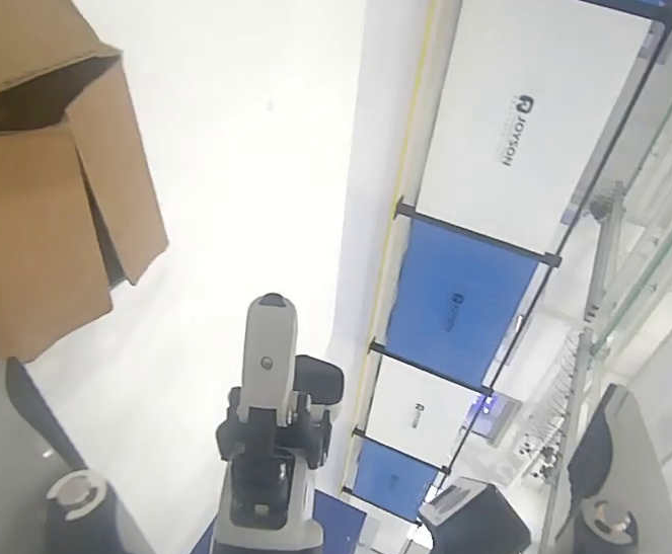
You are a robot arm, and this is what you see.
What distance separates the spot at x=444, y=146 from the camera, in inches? 124 in
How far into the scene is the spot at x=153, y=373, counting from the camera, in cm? 39 cm
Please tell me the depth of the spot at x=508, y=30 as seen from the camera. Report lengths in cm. 267 cm
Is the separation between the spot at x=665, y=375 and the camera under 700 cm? yes
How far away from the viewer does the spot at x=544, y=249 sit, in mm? 3116 mm
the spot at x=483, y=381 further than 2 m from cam yes
